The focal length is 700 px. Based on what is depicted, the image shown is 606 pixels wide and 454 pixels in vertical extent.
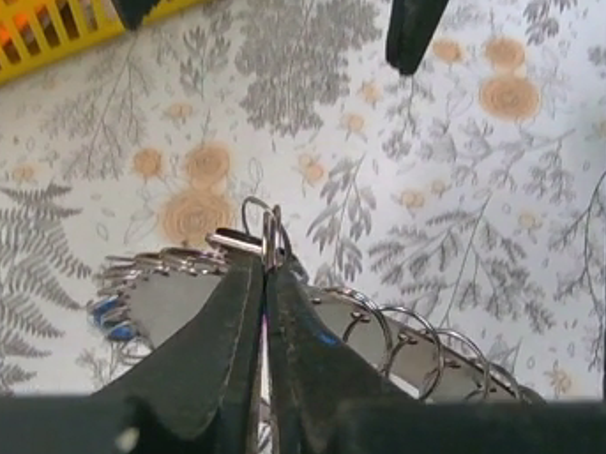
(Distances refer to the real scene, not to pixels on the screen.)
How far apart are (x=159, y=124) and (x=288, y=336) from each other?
376 millimetres

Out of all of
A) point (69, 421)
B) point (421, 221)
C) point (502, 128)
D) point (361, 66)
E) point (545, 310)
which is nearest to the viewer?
point (69, 421)

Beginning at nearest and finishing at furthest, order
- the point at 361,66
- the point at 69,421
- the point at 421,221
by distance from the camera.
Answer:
1. the point at 69,421
2. the point at 421,221
3. the point at 361,66

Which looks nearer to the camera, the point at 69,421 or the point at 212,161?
the point at 69,421

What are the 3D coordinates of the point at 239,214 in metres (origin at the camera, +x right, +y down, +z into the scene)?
(-0.039, -0.008, 0.418)

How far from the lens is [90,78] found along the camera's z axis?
47.7cm

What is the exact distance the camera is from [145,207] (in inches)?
16.57

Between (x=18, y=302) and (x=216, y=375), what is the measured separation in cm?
33.9

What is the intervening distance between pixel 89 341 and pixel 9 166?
0.140 metres

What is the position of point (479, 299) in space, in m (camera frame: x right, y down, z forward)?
(0.096, 0.039, 0.386)

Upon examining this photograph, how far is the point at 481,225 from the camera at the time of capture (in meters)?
0.410

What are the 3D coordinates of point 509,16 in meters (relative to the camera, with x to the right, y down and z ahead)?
(0.149, -0.152, 0.501)

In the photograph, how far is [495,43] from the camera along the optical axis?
0.488 metres

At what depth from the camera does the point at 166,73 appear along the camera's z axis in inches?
18.85

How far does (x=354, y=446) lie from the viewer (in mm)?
34

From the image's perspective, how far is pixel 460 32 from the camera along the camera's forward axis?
49.4 centimetres

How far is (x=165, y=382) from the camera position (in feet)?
0.270

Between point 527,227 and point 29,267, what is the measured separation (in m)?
0.292

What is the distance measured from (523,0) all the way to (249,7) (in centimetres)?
20.3

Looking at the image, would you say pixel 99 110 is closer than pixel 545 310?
No

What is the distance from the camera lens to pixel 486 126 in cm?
44.9
